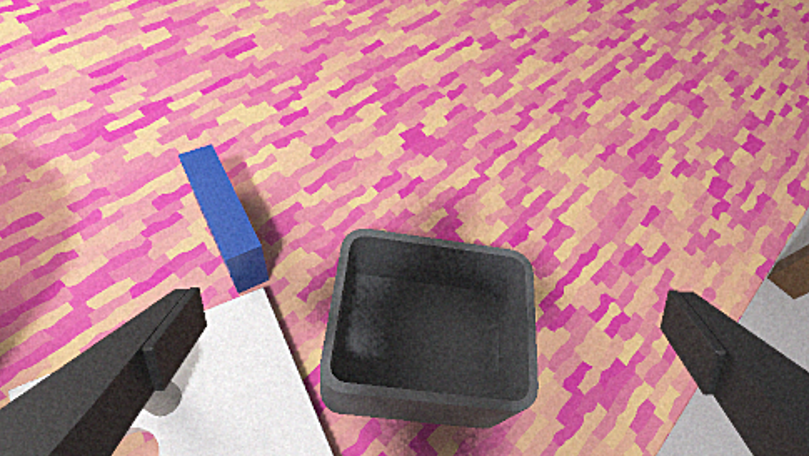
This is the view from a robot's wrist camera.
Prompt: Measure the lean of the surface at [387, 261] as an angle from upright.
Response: About 0 degrees

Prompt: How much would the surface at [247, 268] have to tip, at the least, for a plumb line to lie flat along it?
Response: About 0 degrees

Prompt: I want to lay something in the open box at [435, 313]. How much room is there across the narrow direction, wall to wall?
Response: About 3.6 inches

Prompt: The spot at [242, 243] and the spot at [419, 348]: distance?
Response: About 5.5 inches

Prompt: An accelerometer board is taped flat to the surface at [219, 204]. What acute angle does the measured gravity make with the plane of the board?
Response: About 90 degrees

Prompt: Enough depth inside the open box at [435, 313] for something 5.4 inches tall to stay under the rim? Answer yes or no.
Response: No

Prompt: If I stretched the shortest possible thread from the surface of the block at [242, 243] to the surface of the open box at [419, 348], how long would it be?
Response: About 2.0 inches

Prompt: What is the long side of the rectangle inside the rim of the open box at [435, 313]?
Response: About 4.6 inches

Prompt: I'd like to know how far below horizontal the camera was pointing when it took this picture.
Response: About 60 degrees

